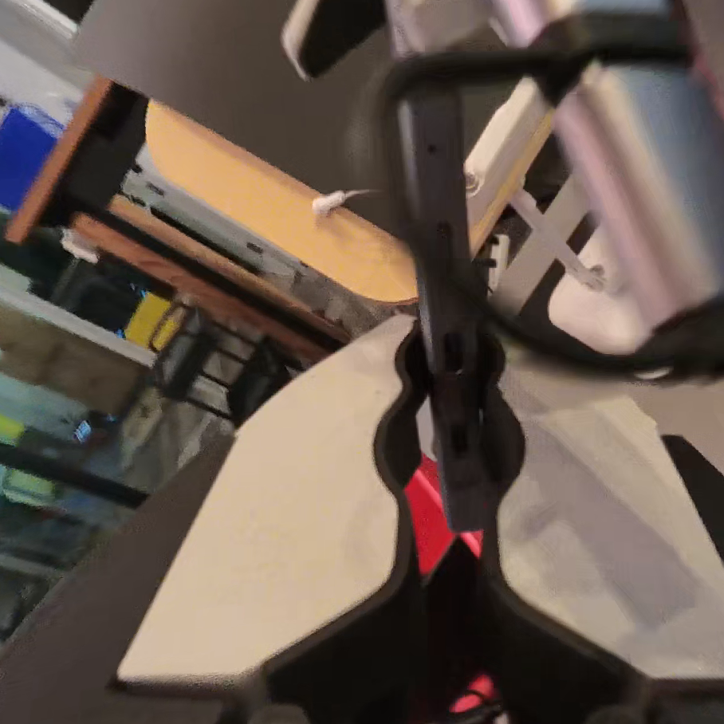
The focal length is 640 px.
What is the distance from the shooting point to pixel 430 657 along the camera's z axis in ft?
1.235

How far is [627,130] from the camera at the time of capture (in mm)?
50

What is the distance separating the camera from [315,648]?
6.6 centimetres

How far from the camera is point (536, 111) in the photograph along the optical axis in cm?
32.3

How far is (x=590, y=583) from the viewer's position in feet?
0.224

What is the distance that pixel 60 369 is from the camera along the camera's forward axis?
5.378 meters
